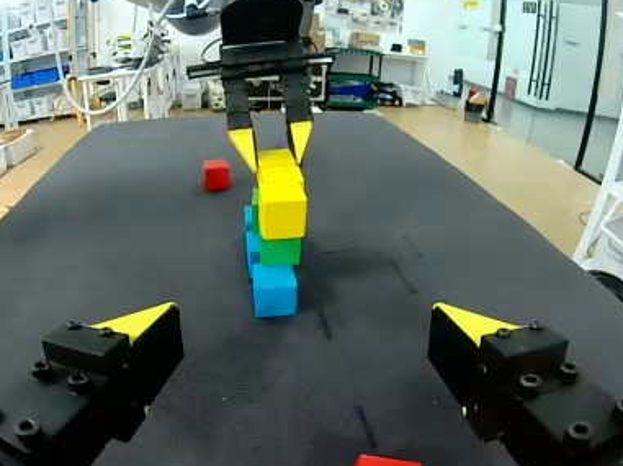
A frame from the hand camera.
### Of the yellow cube at (283, 200) and the small red cube at (218, 170), which one is farther from the camera?
small red cube

### Does the yellow cube at (283, 200) fit in 20 mm of space side to side? (Y/N)
N.

### I want to know how far the yellow cube at (283, 200) is from the small red cube at (218, 170). Use millimetres.
222

